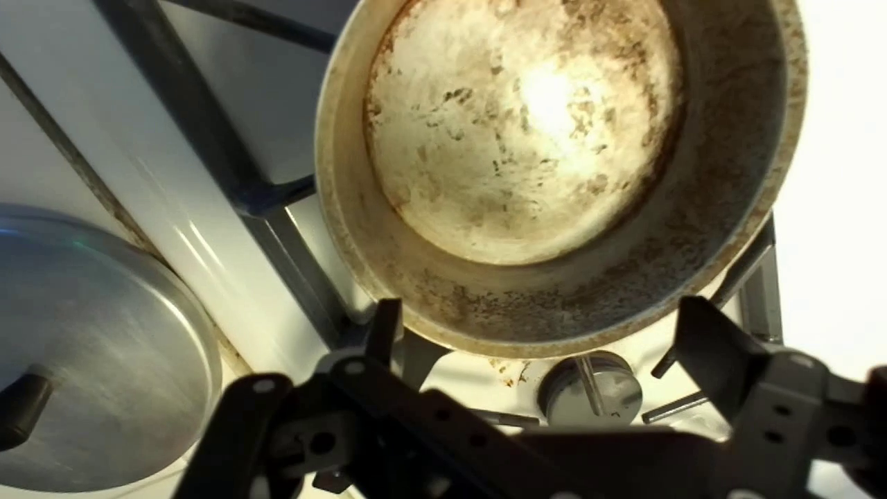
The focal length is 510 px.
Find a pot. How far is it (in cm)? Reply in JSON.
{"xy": [520, 207], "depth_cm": 23.6}
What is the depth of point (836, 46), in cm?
25.3
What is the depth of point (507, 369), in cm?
35.8
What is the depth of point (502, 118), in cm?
21.7
